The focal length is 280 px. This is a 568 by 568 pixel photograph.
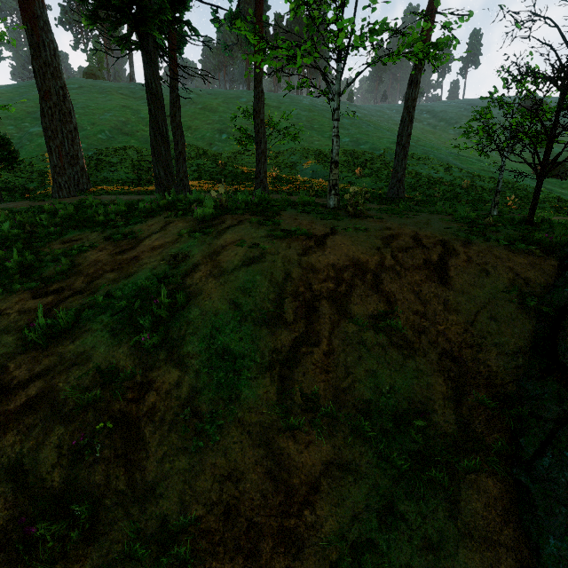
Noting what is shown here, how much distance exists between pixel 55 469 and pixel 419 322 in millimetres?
4933

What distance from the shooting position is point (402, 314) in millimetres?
4367

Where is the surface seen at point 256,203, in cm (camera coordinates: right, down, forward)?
(-93, -267, 944)

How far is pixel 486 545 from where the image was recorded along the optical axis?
3.13m

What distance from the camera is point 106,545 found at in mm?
2986

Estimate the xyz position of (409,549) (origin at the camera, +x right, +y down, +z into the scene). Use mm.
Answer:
(1404, 2972, 3176)

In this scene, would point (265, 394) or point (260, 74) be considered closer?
point (265, 394)

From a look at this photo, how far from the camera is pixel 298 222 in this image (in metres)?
6.47

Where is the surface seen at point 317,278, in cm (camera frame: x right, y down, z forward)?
(55, -10, 468)

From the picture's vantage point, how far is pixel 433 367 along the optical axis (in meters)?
4.05

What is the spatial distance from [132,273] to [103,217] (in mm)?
4456

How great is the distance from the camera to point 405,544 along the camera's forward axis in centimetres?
320

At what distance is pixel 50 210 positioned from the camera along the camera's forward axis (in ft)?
37.6

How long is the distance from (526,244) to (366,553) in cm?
584

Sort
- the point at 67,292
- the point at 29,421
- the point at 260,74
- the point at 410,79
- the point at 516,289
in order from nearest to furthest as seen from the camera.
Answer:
the point at 29,421 < the point at 516,289 < the point at 67,292 < the point at 260,74 < the point at 410,79

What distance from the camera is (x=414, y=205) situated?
15070 millimetres

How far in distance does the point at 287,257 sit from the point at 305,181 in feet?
59.6

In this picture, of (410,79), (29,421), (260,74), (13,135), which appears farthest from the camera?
(13,135)

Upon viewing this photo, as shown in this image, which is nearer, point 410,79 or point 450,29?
point 450,29

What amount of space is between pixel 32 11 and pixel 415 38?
56.5ft

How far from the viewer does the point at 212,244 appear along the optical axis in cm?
556

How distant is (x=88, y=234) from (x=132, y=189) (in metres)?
13.7

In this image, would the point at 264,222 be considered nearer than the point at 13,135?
Yes
